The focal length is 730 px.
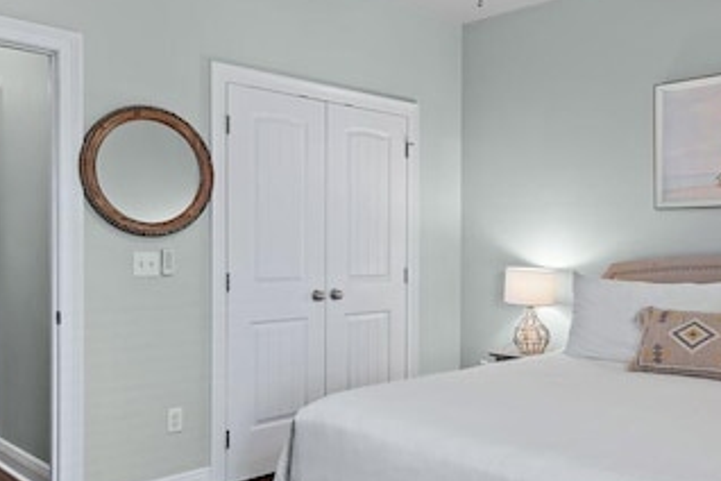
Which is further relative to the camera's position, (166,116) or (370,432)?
(166,116)

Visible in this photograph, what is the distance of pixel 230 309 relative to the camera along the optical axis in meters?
3.88

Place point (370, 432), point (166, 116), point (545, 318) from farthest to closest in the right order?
point (545, 318)
point (166, 116)
point (370, 432)

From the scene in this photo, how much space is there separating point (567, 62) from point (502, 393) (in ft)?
8.07

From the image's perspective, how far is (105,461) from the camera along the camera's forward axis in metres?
3.51

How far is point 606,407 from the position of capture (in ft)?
7.68

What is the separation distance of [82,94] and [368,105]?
158 cm

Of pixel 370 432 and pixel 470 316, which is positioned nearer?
pixel 370 432

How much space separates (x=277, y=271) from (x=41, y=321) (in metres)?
1.19

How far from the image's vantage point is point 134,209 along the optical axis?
3.58 metres

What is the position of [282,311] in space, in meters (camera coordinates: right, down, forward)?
(-0.40, 0.39, 4.08)

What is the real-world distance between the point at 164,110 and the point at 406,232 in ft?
5.44

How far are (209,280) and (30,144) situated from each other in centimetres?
126

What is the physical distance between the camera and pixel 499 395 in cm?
257

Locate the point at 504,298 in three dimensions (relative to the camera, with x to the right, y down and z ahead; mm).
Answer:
(905, 361, 4493)

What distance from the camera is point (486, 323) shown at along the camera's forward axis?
4.78 m

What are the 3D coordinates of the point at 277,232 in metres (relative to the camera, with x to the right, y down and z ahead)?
(-0.42, -0.04, 4.06)

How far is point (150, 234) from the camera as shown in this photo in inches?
142

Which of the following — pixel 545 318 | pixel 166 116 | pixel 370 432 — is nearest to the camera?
pixel 370 432

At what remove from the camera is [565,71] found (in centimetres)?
431

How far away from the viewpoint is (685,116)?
3660mm

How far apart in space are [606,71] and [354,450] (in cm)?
274

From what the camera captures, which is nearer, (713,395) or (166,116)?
(713,395)
